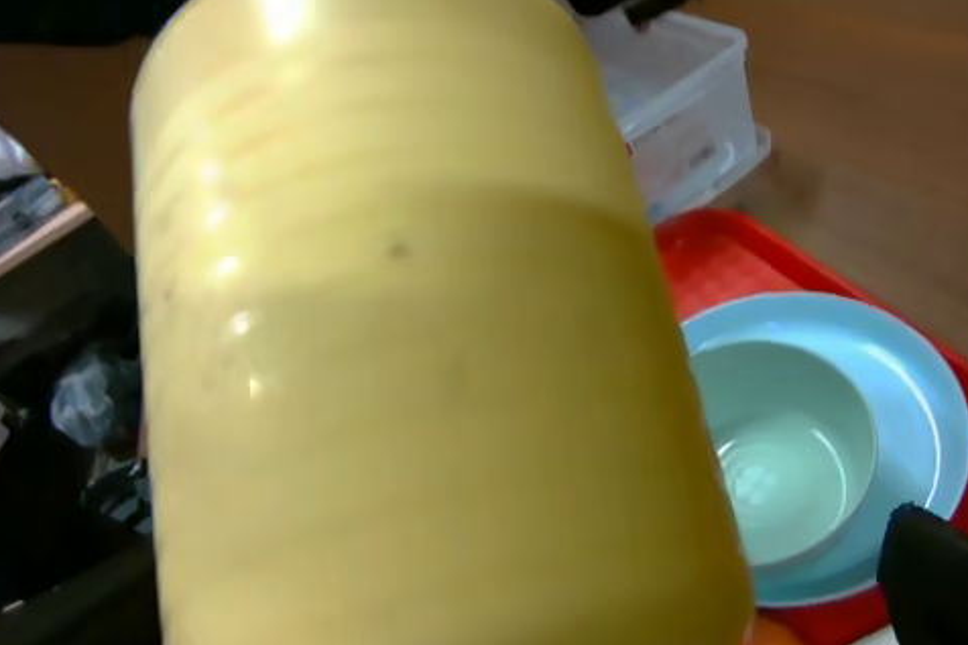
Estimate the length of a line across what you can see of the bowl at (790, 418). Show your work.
Physical span ~ 10.0 cm
Edge pixels: (766, 340), (825, 543)
Span in the image = sqrt((825 - 766)**2 + (543 - 340)**2) = 211 px
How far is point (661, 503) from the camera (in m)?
0.065
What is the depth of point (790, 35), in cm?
65.0
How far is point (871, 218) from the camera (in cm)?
44.2
